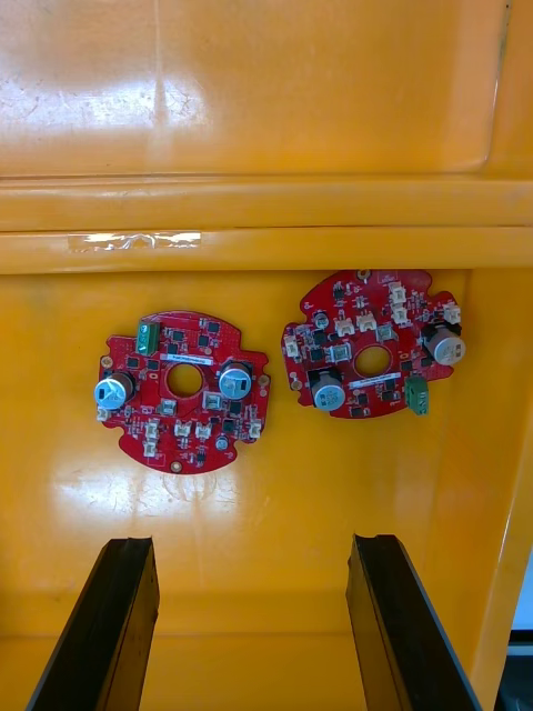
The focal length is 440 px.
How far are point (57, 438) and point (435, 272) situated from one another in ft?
0.750

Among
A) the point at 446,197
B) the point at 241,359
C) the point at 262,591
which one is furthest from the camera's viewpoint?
the point at 262,591

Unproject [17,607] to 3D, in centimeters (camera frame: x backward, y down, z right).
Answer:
(-30.2, 18.4, -16.7)

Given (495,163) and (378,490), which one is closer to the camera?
(495,163)

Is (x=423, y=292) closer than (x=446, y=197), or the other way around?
(x=446, y=197)

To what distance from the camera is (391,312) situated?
0.217m

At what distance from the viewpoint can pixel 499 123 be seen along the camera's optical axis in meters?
0.198

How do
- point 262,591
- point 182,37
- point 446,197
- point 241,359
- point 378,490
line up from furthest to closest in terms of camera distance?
point 262,591 → point 378,490 → point 241,359 → point 182,37 → point 446,197

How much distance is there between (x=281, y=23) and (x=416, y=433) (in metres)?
0.220

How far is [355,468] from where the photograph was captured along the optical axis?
0.264 m

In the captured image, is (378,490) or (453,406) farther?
(378,490)

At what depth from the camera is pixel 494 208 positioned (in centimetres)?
15.1

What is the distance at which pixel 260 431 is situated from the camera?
0.241 metres

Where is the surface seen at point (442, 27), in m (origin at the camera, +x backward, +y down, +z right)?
(-0.188, -0.138, 0.081)

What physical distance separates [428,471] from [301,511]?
3.23 inches

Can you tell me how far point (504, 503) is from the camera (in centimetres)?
21.0

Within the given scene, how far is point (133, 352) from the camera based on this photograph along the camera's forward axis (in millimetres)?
232

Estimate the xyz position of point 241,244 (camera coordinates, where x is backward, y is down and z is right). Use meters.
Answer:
(-0.157, -0.036, -0.005)

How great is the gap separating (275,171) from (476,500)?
0.200 meters

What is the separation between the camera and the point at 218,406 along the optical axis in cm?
23.6

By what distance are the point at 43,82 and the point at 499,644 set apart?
371 millimetres

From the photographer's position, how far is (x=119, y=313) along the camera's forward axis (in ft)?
0.756

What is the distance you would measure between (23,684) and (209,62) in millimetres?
389
